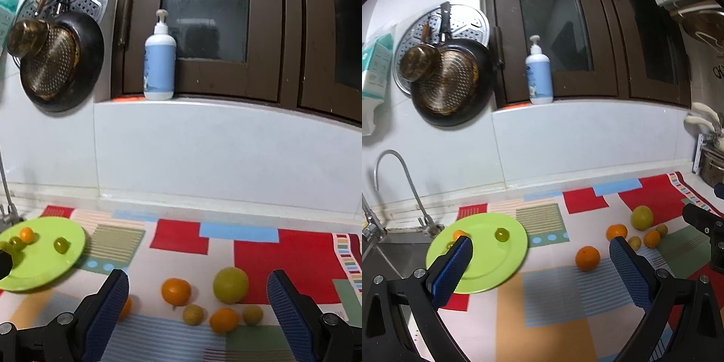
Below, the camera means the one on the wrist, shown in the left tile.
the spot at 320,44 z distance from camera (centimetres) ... 36.3
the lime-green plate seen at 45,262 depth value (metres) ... 0.331
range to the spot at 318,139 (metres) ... 0.377
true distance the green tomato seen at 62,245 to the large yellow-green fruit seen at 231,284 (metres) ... 0.286
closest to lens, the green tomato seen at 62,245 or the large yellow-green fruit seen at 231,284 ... large yellow-green fruit
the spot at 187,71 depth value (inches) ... 17.5
